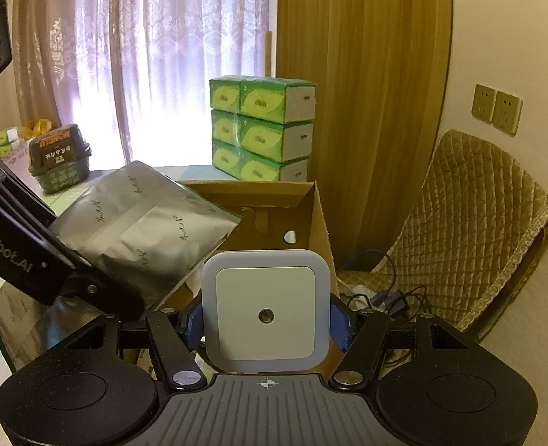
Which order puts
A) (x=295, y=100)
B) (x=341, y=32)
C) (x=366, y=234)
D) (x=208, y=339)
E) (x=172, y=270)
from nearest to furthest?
(x=208, y=339) < (x=172, y=270) < (x=295, y=100) < (x=341, y=32) < (x=366, y=234)

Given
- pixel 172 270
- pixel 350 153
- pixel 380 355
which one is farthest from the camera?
pixel 350 153

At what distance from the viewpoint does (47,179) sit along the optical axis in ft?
1.939

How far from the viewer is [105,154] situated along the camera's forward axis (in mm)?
1510

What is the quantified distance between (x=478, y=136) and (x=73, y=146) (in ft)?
3.582

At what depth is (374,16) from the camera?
0.533m

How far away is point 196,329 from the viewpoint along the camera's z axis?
0.106m

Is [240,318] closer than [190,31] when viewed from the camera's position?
Yes

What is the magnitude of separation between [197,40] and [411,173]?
4.177 ft

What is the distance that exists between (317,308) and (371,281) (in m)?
0.779

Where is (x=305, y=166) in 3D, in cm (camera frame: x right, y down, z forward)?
(7.2, -12.7, 61.6)

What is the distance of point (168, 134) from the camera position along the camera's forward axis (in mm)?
1529

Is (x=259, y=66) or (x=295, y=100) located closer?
(x=295, y=100)

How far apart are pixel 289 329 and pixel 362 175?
2.492ft

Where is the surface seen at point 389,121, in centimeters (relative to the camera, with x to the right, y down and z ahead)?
(33.3, -29.3, 70.7)

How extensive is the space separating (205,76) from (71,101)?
3.014 ft

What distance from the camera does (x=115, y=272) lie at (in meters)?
0.126

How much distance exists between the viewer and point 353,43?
1.910ft

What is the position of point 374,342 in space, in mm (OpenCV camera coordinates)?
(30, 35, 73)

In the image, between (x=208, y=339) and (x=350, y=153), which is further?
(x=350, y=153)

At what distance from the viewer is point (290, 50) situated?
1.960 ft

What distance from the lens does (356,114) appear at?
2.281 ft

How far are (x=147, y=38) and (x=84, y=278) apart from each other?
1.638 m
